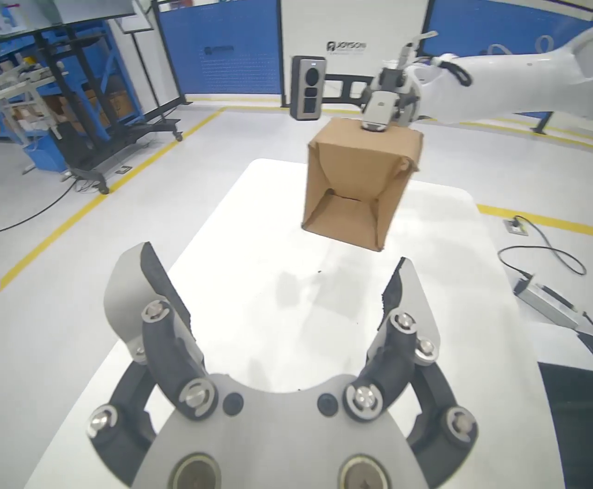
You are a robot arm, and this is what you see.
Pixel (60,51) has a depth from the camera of 1374 mm.
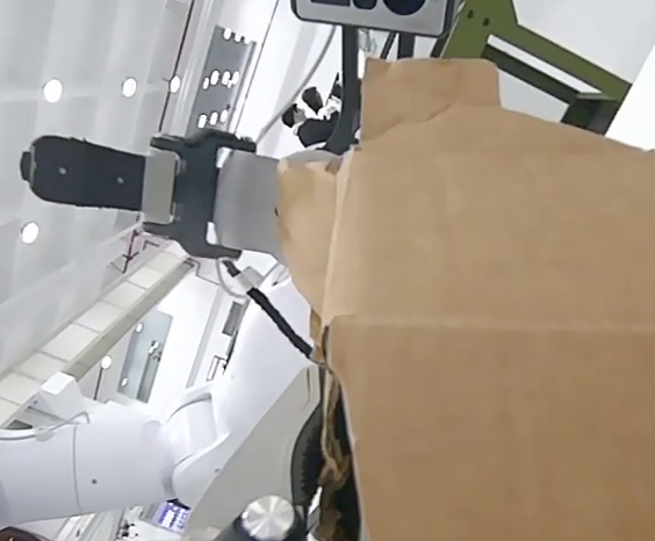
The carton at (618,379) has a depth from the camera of 64 mm.
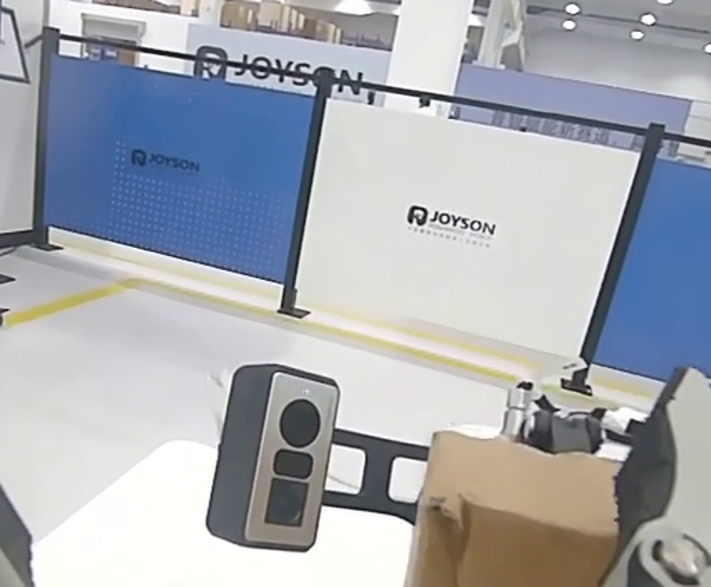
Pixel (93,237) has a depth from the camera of 3519 mm.
